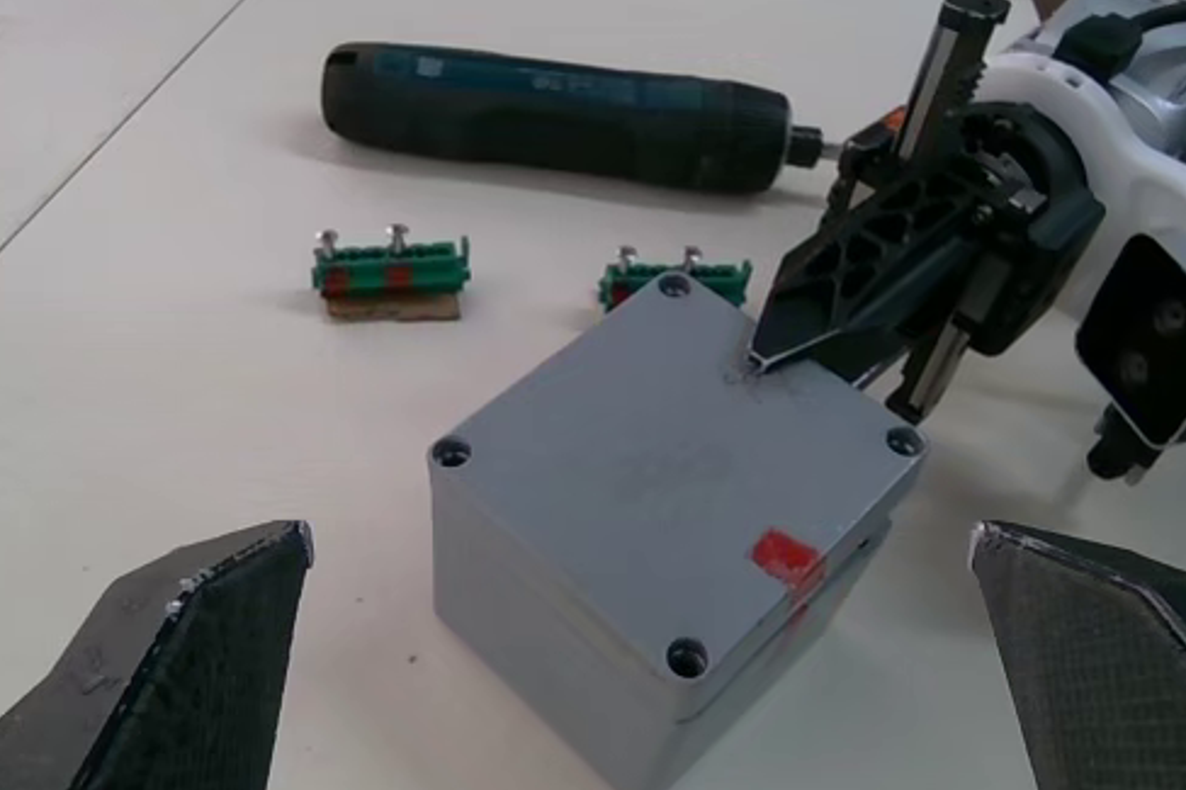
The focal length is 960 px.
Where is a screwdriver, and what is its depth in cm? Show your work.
Pixel: (407, 98)
Edges: (573, 172), (586, 66)
Size in pixels = sqrt((586 - 573)^2 + (172 - 66)^2) = 107 px
Actual size ≈ 3.7 cm
Depth = focal length * actual size / size in pixels = 960 * 3.7 / 107 = 33.2 cm
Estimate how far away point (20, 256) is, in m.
0.292
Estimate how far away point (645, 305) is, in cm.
21.1
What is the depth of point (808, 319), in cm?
20.5
